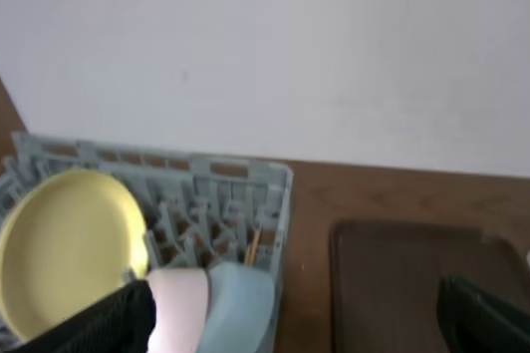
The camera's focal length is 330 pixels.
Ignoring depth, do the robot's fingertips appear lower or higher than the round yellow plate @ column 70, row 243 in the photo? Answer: lower
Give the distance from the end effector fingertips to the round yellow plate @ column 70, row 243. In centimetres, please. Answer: 35.6
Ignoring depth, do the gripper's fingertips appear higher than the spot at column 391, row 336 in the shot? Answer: yes
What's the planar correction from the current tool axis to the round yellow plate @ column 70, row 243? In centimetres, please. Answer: left by 24.3, then down by 14.7
